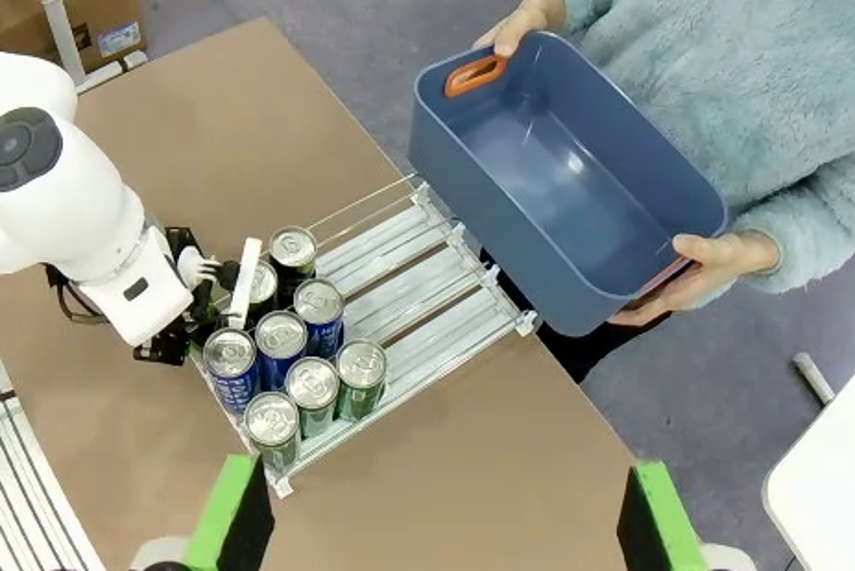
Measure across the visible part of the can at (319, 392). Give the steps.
True size: about 4.5 cm
Edge pixels: (295, 402), (339, 386)
Size in the image = sqrt((339 - 295)^2 + (402 - 386)^2) = 47 px
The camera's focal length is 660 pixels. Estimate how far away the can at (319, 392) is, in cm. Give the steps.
Depth = focal length * true size / size in the image = 660 * 4.5 / 47 = 63.2 cm
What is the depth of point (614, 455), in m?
0.79
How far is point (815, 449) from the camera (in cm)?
85.1
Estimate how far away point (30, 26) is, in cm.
161.3
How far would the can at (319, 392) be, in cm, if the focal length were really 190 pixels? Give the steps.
Depth = focal length * true size / size in the image = 190 * 4.5 / 47 = 18.2 cm
